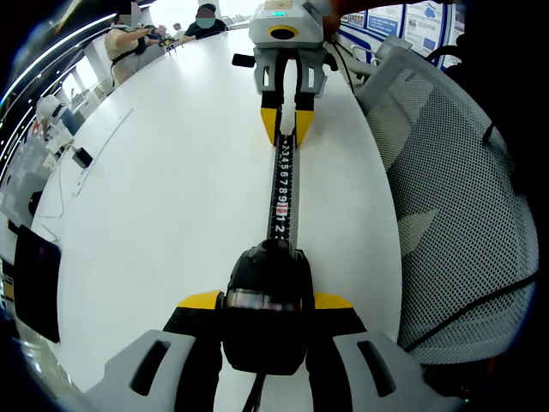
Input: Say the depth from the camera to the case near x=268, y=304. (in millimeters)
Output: 71 mm, roughly.
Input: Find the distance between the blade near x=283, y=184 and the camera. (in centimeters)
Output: It's about 19.7 cm away.
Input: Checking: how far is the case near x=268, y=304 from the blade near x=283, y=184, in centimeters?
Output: About 14.4 cm.
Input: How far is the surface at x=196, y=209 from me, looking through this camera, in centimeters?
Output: Close to 19.8 cm.
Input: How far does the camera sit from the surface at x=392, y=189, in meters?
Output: Depth: 0.219 m.
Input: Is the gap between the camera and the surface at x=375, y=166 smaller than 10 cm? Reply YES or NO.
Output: NO
